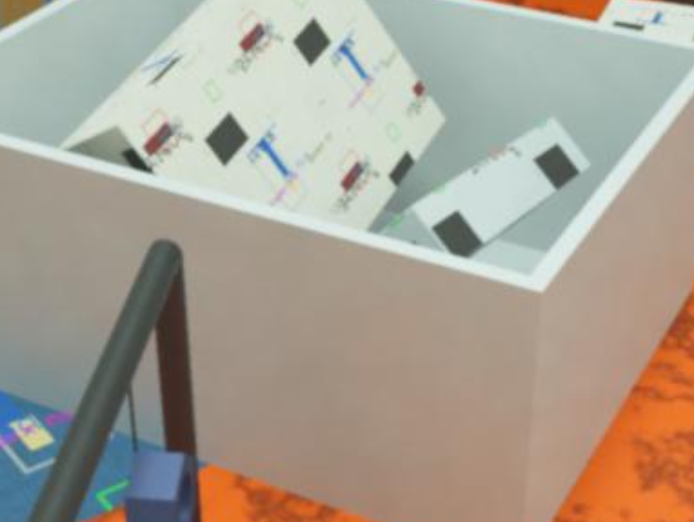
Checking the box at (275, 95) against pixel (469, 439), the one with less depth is pixel (469, 439).
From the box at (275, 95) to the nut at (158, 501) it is 32.2 centimeters.
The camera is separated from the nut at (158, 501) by 59.6 centimeters.
